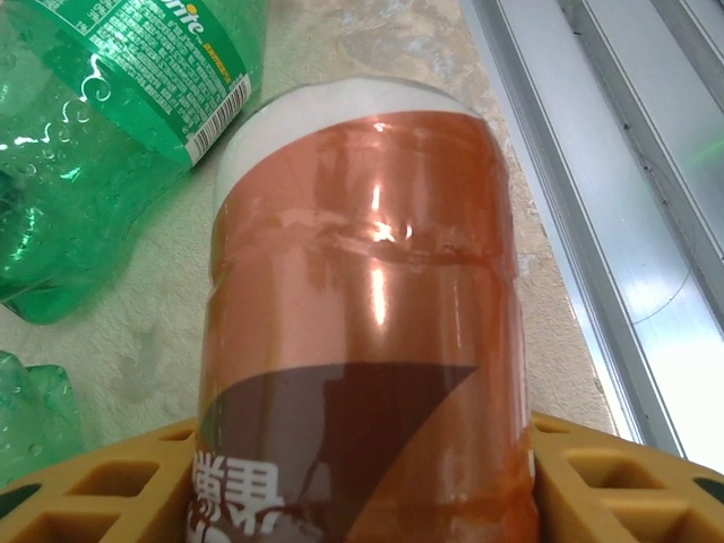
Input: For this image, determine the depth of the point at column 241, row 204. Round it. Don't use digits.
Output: Seven centimetres
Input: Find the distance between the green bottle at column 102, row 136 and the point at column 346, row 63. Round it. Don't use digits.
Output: Nine centimetres
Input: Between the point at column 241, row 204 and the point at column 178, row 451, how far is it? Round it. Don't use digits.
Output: Four centimetres
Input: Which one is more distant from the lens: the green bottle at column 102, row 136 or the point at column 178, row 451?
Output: The green bottle at column 102, row 136
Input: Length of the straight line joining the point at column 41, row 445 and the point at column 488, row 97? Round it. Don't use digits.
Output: Fifteen centimetres
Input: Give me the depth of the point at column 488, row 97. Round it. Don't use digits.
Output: Fourteen centimetres
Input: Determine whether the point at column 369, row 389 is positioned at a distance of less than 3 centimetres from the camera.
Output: No
